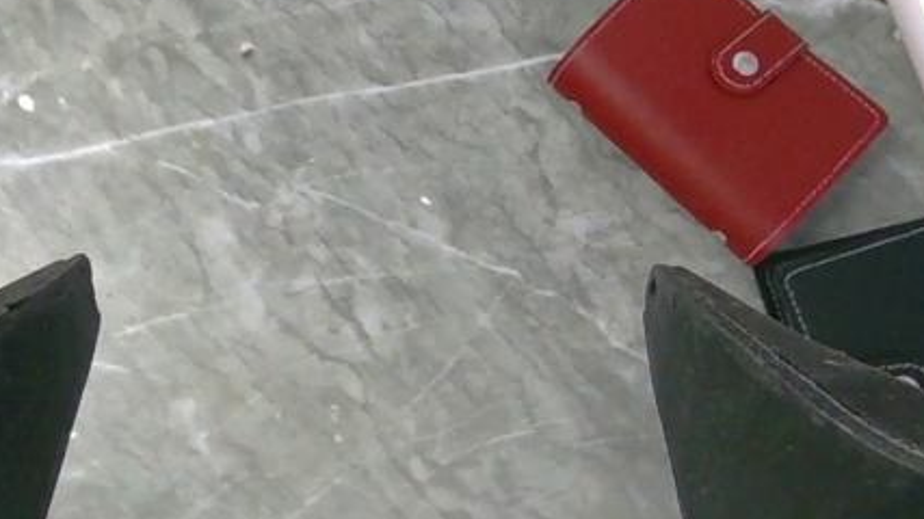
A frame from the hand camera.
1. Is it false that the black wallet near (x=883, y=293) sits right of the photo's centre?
no
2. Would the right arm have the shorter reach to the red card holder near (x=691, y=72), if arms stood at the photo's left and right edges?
yes
